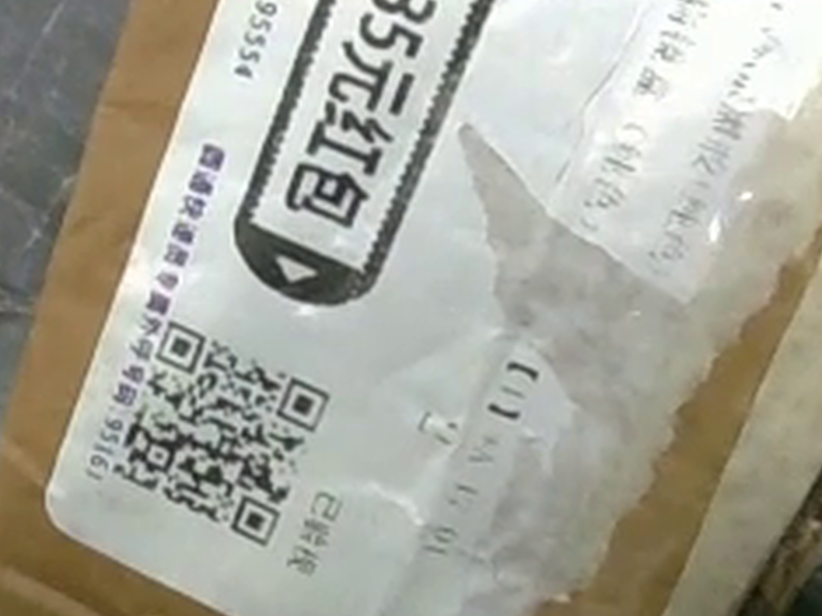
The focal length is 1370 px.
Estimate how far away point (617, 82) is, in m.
0.11
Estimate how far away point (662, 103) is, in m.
0.11
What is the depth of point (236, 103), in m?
0.12
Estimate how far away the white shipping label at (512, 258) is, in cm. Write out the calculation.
Real size ≈ 5.0 cm
Edges: (182, 109), (711, 348)
Size in the image = √((711 - 182)² + (348 - 109)²) = 580 px
Depth = focal length × real size / size in the image = 1370 × 5.0 / 580 = 11.8 cm
